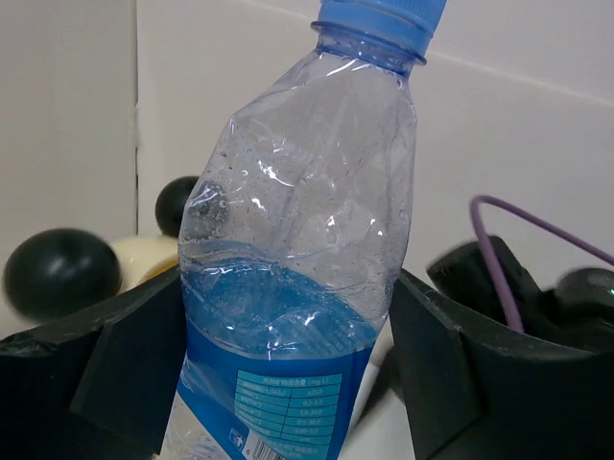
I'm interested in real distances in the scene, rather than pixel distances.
From the spot at (83, 346) to the spot at (384, 302) it is 8.5 cm.
The distance from the camera to the spot at (295, 56) is 54.4 cm.
Measured from the camera, the spot at (321, 358) is 11.1 cm away.
